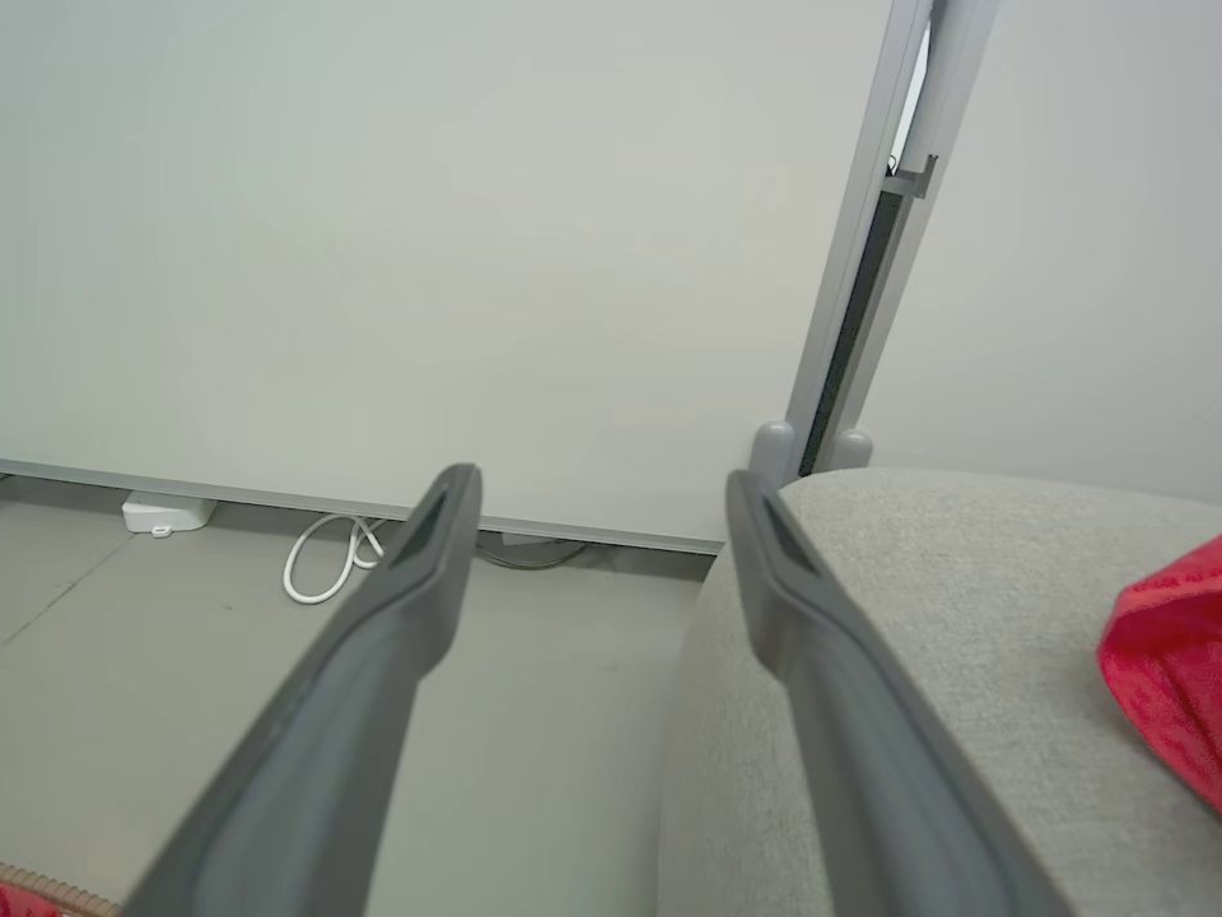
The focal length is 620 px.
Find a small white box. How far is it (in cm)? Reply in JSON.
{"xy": [158, 513], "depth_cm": 74.8}
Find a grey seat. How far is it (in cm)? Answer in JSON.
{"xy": [984, 564], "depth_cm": 27.4}
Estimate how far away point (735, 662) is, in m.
0.30
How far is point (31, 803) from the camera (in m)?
0.47
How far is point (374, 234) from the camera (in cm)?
56.5
